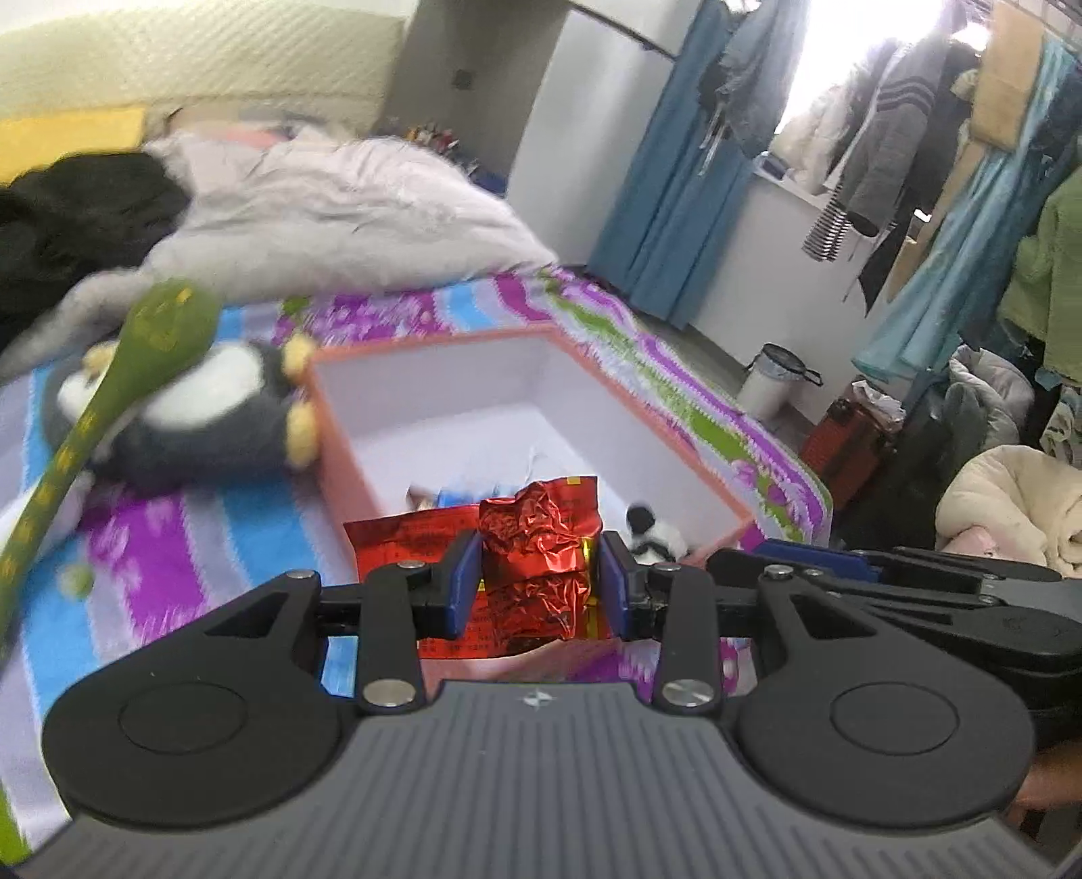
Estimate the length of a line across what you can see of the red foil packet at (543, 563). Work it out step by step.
Actual size ≈ 4.8 cm
Edge pixels: (535, 482), (551, 637)
Size in the image = √((551 - 535)² + (637 - 482)²) = 156 px
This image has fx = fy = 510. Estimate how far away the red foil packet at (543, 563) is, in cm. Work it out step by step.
Depth = focal length × actual size / size in the image = 510 × 4.8 / 156 = 15.7 cm
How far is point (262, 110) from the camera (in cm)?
135.4
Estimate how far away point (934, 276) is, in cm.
90.4
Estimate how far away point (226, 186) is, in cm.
78.0
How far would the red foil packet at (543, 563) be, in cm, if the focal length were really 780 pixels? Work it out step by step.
Depth = focal length × actual size / size in the image = 780 × 4.8 / 156 = 24.0 cm
